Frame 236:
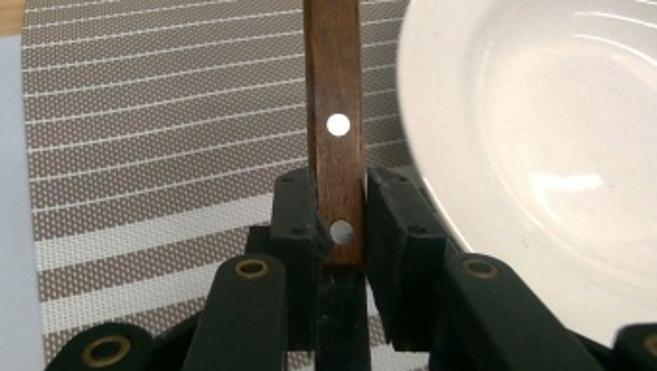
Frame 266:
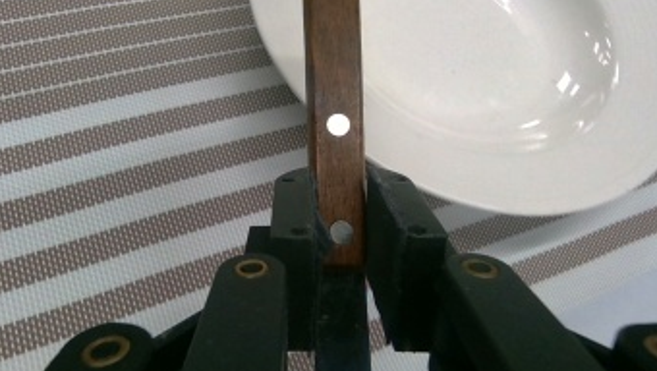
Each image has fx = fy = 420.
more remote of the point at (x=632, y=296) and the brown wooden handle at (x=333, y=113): point at (x=632, y=296)
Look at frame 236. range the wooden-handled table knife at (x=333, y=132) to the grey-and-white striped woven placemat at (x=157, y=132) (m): 0.11
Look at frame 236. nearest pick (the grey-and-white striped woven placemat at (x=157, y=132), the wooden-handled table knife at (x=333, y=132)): wooden-handled table knife
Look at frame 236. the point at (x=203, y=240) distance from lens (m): 0.16
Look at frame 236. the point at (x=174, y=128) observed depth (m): 0.18
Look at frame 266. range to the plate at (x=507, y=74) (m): 0.22
